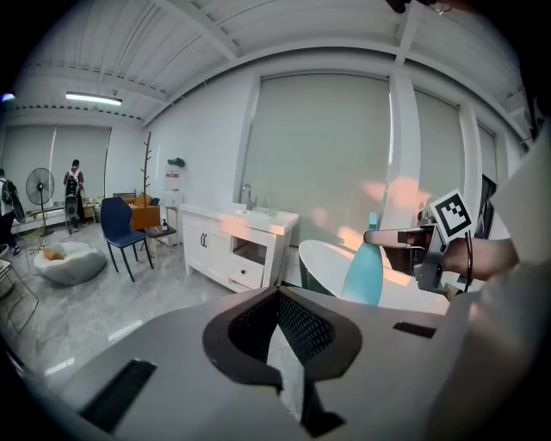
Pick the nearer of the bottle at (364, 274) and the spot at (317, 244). It's the bottle at (364, 274).
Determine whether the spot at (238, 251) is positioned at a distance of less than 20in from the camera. No.
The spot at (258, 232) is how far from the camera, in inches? It's roughly 32.1in from the lens.
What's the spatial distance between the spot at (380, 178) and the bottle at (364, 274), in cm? About 127.1cm.
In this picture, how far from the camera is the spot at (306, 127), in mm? 1185mm or so.
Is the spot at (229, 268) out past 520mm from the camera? Yes.
